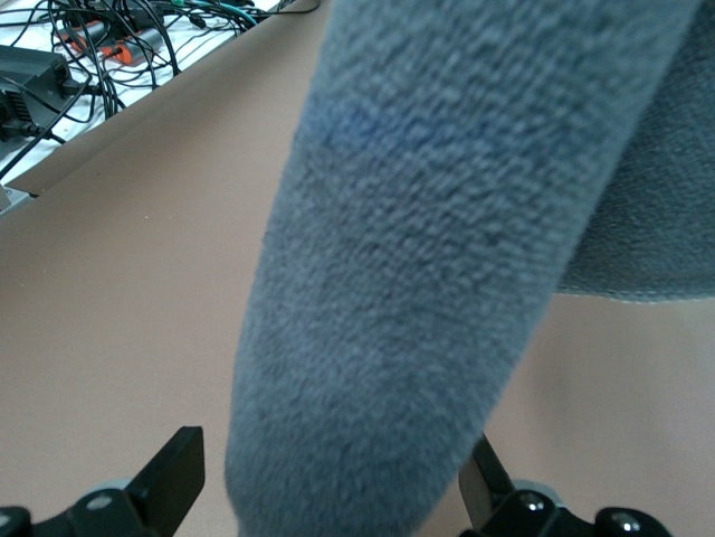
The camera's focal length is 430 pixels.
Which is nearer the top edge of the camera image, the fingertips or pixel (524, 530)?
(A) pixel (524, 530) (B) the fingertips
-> (B) the fingertips
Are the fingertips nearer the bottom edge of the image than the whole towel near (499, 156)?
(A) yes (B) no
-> (A) yes
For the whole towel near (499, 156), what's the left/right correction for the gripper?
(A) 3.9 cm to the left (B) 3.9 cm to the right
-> (B) 3.9 cm to the right
